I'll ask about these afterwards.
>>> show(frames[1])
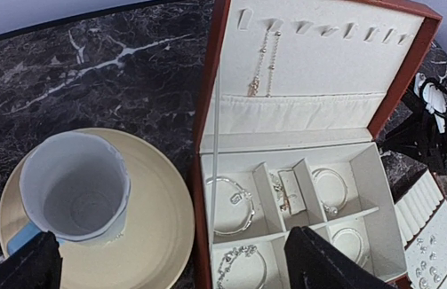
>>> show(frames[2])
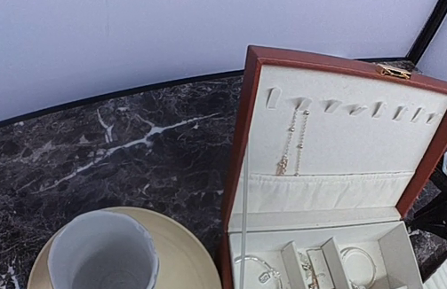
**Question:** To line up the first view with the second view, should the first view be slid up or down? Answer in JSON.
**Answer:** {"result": "down"}

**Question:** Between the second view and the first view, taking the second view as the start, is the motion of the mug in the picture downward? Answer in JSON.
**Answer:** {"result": "no"}

